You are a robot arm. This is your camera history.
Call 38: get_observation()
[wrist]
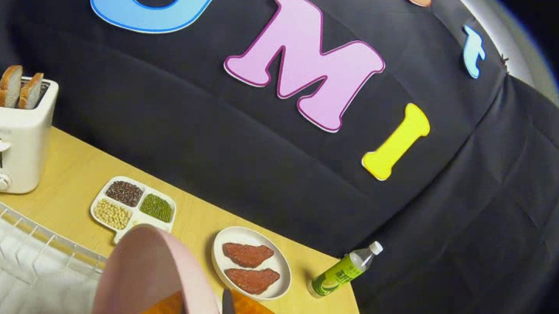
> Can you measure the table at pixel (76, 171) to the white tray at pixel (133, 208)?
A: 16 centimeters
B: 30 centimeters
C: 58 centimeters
A: 16 centimeters
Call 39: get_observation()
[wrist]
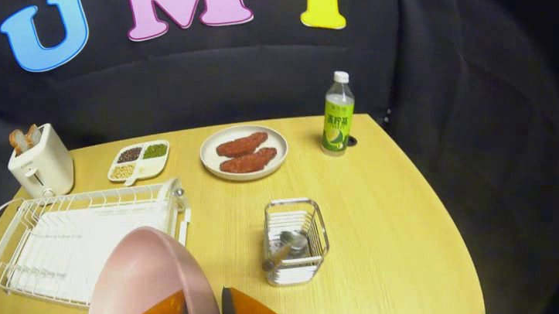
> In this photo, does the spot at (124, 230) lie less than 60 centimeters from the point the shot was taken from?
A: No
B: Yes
B: Yes
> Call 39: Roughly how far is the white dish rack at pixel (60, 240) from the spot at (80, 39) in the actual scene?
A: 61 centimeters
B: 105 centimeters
A: 61 centimeters
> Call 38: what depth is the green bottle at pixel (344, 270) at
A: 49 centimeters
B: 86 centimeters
A: 49 centimeters
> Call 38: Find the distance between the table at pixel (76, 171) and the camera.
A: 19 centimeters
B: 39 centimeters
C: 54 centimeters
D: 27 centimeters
B: 39 centimeters
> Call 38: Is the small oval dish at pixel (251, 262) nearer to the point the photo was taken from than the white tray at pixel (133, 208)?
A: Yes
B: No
B: No
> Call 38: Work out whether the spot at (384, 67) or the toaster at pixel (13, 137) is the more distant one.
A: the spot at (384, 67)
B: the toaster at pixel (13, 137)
A: the spot at (384, 67)
